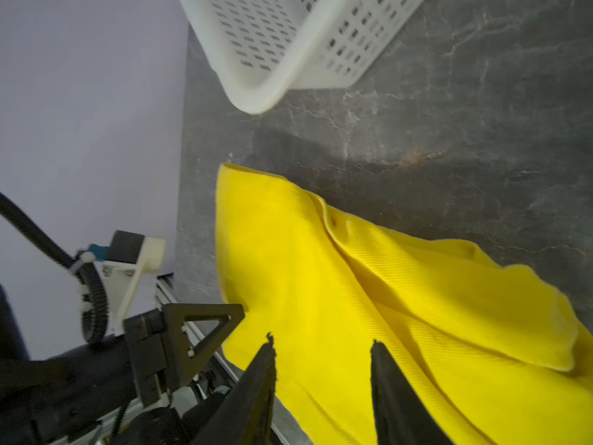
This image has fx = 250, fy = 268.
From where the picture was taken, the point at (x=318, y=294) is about 19 cm away.
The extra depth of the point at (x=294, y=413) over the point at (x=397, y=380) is 19 cm.
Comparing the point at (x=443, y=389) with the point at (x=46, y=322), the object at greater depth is the point at (x=46, y=322).
